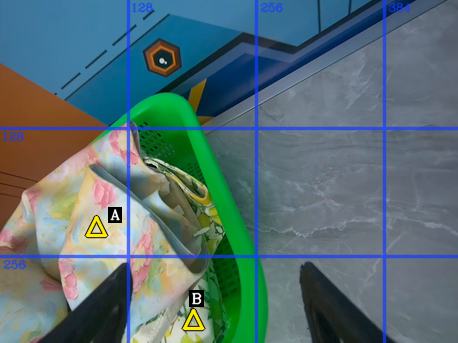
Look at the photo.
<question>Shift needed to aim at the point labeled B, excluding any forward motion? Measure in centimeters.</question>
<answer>left 1.6 centimetres / down 8.8 centimetres</answer>
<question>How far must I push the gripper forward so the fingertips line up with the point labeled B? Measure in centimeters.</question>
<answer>2.5 centimetres</answer>
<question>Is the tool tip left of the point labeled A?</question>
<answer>no</answer>
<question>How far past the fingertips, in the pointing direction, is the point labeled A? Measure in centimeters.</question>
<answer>8.8 centimetres</answer>
